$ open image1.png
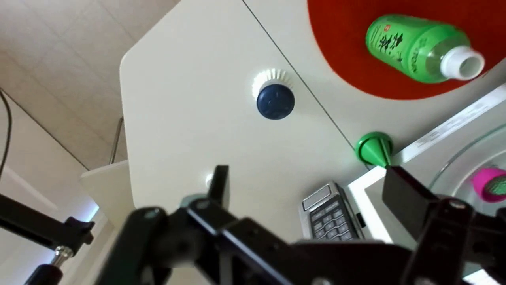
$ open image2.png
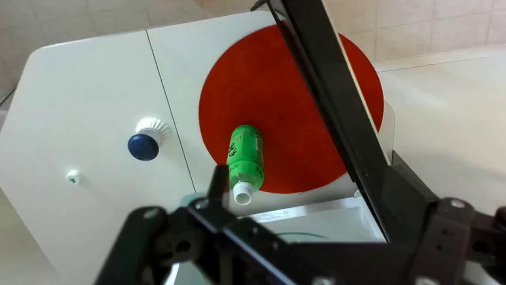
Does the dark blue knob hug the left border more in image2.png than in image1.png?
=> Yes.
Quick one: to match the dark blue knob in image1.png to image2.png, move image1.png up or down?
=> Down.
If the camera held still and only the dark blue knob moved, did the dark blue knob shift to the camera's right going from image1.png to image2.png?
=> No.
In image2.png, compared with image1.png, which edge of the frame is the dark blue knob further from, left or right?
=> Right.
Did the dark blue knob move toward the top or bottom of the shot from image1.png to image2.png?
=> Bottom.
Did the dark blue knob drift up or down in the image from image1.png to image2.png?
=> Down.
